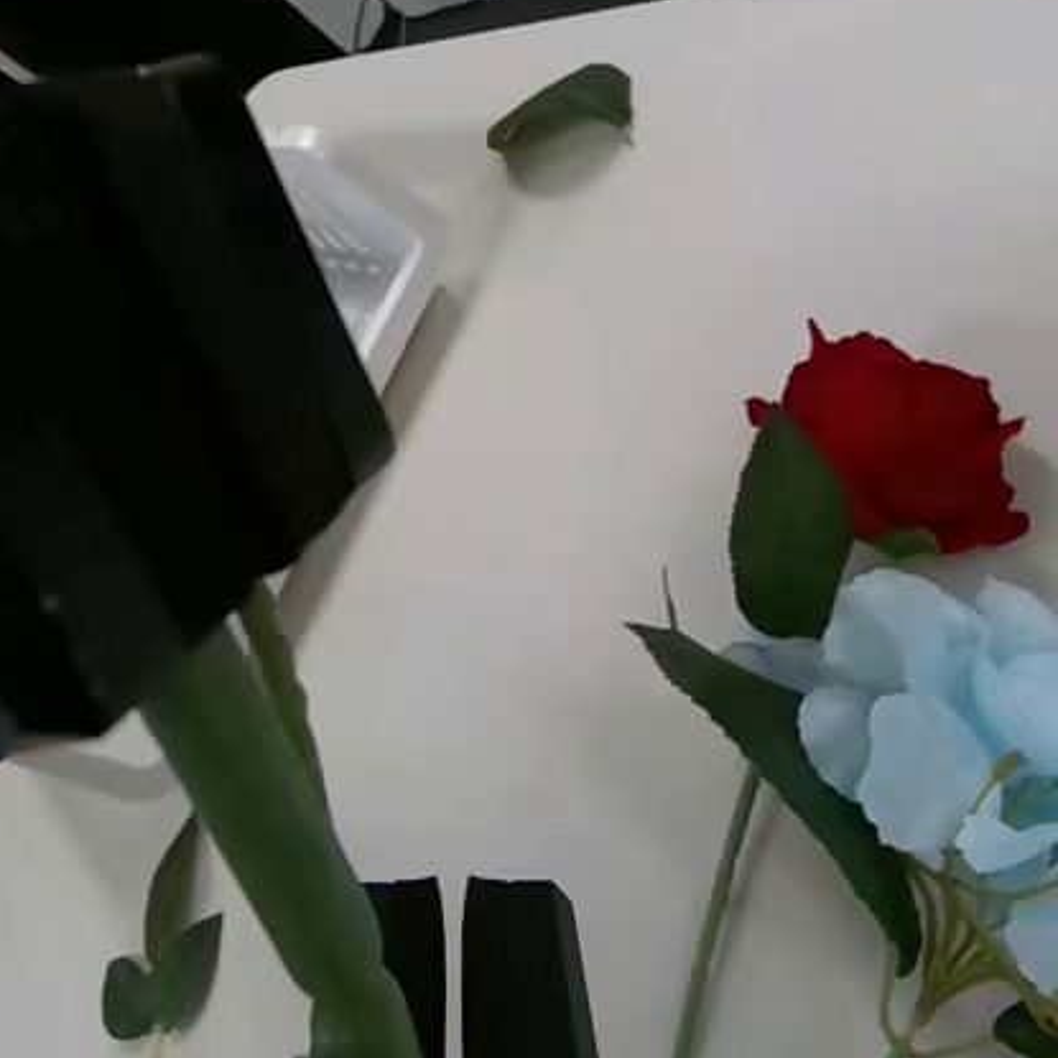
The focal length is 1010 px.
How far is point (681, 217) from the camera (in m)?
0.493
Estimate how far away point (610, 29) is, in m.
0.605
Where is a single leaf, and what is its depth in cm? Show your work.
Location: (562, 108)
Opposite edges: (501, 118), (631, 93)
Size in pixels = √((631 − 501)² + (118 − 93)²) = 132 px
True size ≈ 7.5 cm
Depth = focal length × true size ÷ size in pixels = 1010 × 7.5 ÷ 132 = 57.4 cm
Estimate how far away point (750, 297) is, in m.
0.442
